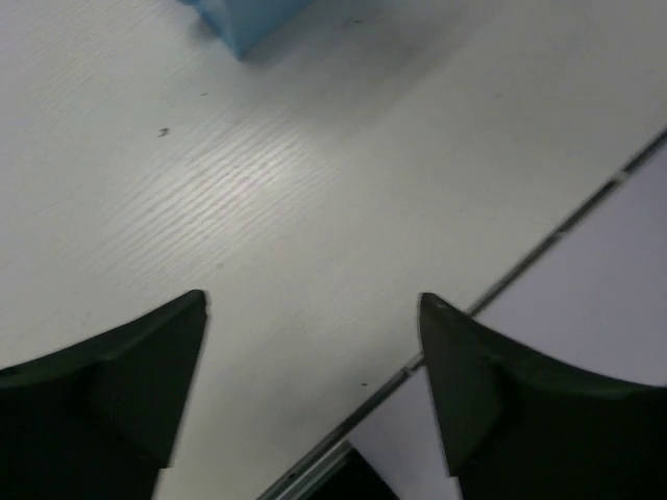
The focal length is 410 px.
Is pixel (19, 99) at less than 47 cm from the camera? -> Yep.
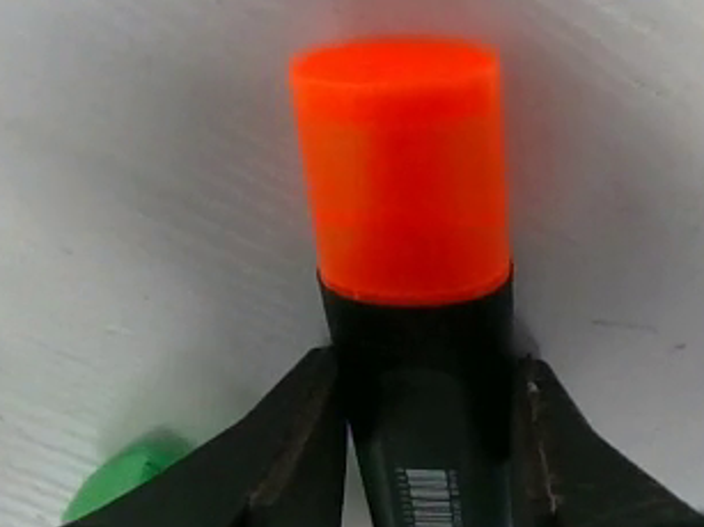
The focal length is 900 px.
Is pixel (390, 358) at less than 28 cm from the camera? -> Yep.
